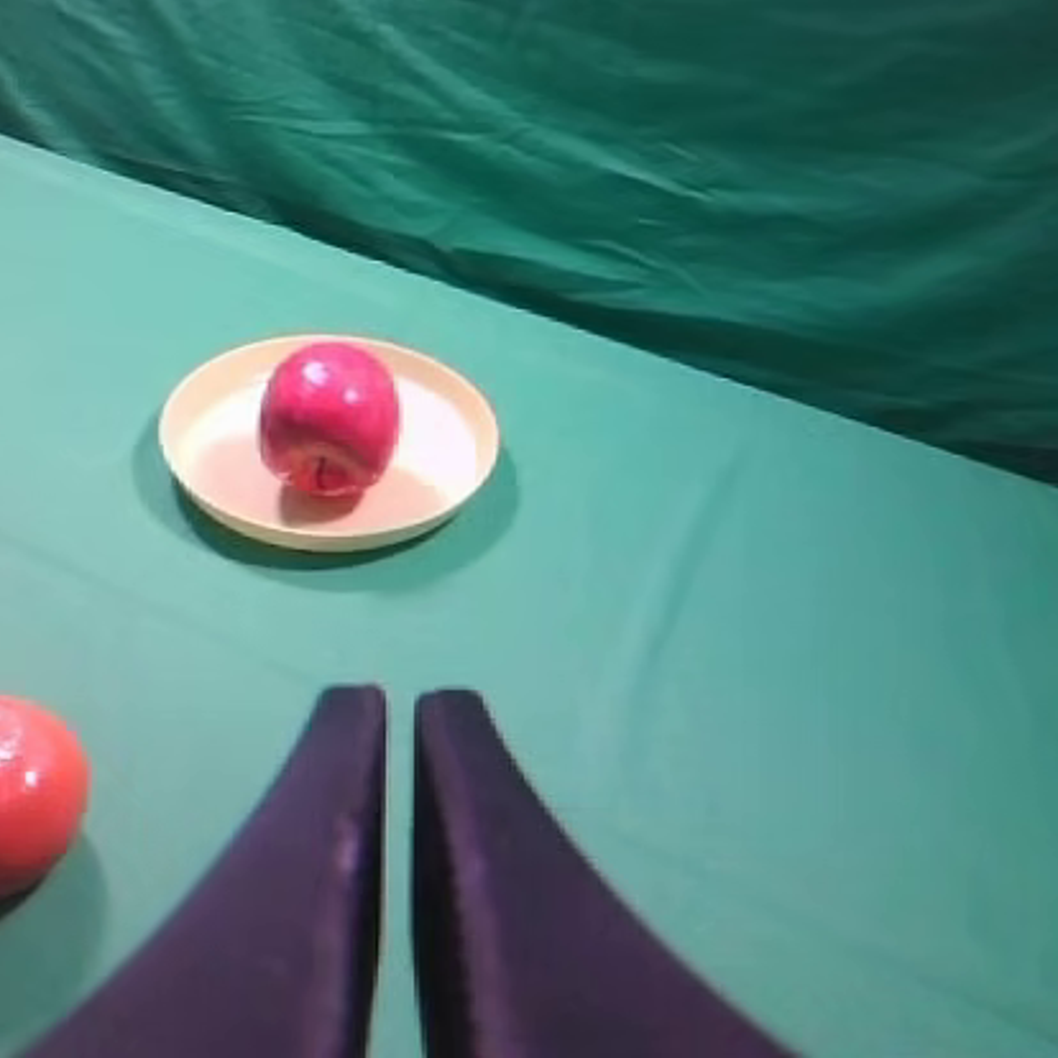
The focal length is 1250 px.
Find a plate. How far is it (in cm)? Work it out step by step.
Location: (448, 451)
Endpoints: (162, 443), (499, 443)
Size in pixels = 499 − 162 = 337 px
True size ≈ 18.4 cm
Depth = focal length × true size / size in pixels = 1250 × 18.4 / 337 = 68.2 cm
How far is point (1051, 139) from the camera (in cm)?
67.1
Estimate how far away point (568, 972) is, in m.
0.074
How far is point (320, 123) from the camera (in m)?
0.875
